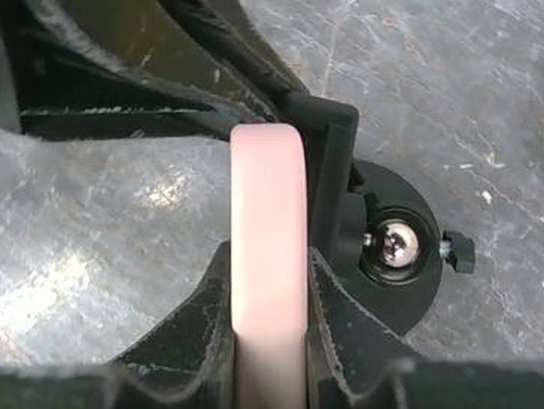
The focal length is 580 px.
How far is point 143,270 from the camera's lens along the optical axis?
36.4cm

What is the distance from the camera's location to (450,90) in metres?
0.383

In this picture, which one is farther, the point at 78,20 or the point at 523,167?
the point at 523,167

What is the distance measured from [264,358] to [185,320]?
15 millimetres

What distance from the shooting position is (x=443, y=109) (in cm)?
38.1

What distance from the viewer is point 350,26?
39.2cm

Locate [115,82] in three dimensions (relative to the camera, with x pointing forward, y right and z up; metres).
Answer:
(0.147, -0.039, 0.031)

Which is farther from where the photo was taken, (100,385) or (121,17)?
(121,17)

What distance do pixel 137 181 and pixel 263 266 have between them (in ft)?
0.970

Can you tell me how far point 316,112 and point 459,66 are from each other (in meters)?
0.258

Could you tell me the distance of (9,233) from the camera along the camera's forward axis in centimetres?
36.8

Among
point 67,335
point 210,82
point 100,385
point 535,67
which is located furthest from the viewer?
point 535,67

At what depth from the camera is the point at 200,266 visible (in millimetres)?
364

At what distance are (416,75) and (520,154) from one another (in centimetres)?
8.6

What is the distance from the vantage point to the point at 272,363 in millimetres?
90

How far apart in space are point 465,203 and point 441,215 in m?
0.018

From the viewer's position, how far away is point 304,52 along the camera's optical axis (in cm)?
38.8

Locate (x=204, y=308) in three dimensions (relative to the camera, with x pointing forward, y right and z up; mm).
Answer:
(102, -12, -18)

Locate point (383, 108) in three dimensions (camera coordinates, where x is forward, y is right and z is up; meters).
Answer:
(0.381, 0.074, 0.064)

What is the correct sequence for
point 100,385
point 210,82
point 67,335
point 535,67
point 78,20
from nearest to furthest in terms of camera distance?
point 100,385 → point 78,20 → point 210,82 → point 67,335 → point 535,67

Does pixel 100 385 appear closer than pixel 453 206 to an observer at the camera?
Yes

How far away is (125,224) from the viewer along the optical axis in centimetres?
36.9
